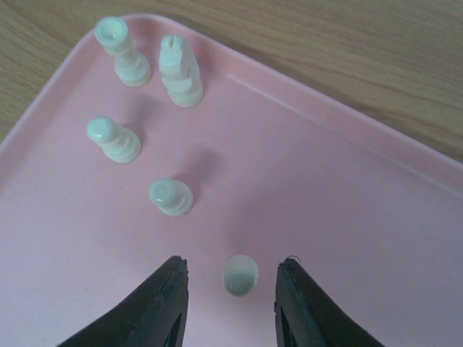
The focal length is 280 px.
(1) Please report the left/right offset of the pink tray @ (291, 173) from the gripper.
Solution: Around 2.6 centimetres right.
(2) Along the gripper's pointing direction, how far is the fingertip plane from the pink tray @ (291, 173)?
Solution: I'd say 4.7 centimetres.
